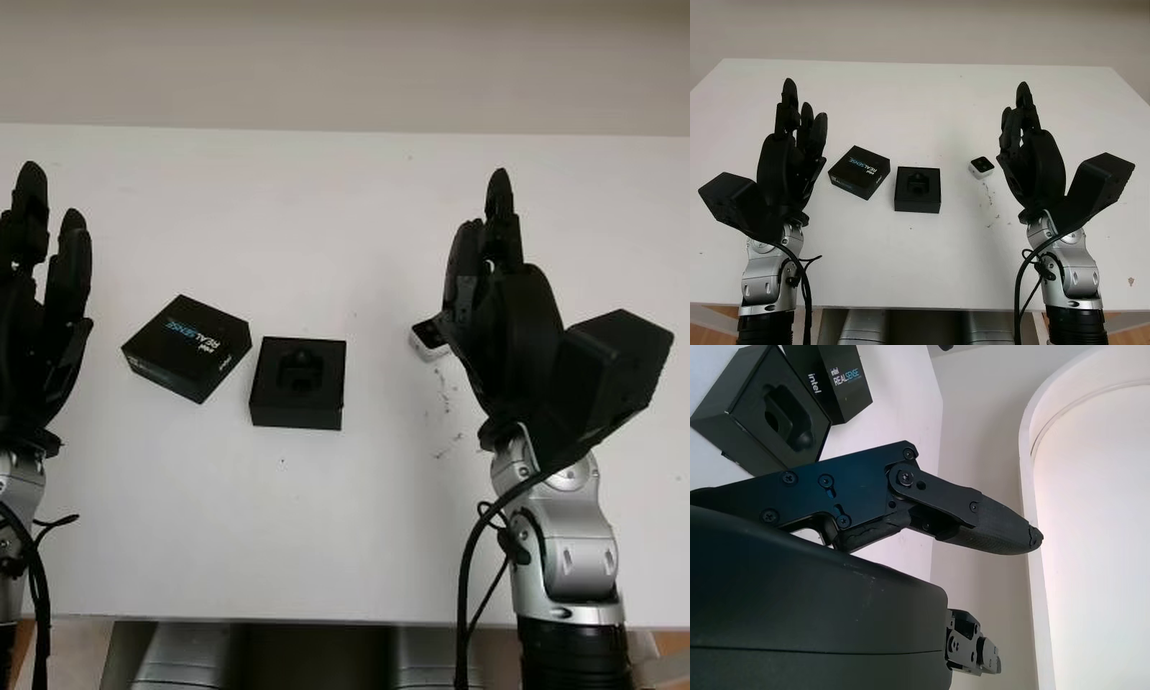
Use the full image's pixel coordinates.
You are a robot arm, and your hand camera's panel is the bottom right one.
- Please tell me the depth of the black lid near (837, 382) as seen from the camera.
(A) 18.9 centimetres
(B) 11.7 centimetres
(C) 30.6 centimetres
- (C) 30.6 centimetres
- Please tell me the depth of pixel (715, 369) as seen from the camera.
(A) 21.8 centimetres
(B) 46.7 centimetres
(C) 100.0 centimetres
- (A) 21.8 centimetres
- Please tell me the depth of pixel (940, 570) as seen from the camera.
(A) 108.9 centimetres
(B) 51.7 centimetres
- (A) 108.9 centimetres
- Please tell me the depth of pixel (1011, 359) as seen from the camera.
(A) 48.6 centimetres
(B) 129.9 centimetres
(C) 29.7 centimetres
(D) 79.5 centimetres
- (B) 129.9 centimetres
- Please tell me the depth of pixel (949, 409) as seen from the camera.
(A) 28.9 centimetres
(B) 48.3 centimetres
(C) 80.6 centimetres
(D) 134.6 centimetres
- (D) 134.6 centimetres
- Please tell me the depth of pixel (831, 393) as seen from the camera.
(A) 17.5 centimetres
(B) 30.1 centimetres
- (B) 30.1 centimetres
